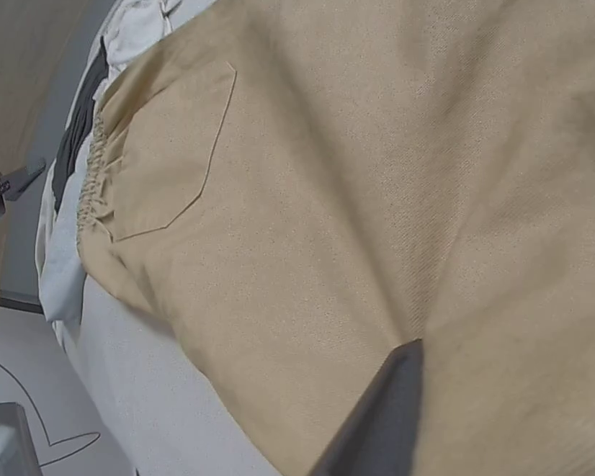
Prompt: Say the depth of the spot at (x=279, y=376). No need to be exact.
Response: 0.13m from the camera.

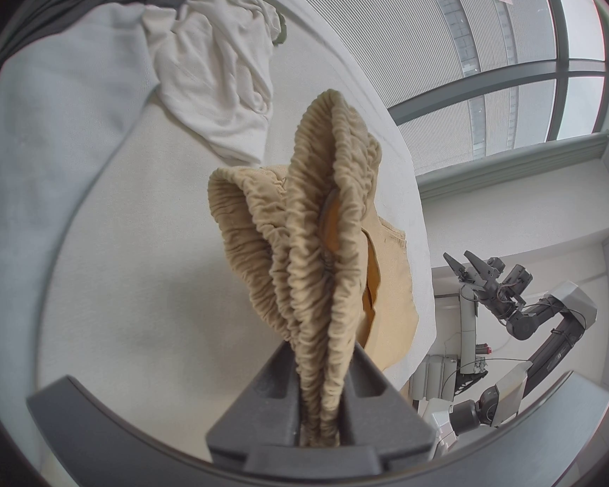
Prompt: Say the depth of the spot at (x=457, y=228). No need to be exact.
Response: 1.51m from the camera.

